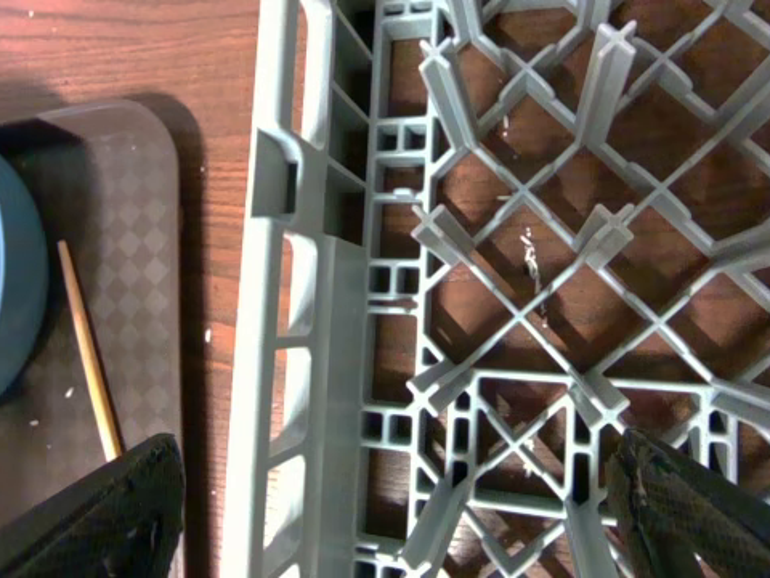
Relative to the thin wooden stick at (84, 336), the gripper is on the right.
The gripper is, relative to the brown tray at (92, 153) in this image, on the right.
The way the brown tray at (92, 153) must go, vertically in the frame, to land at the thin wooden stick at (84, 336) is down.
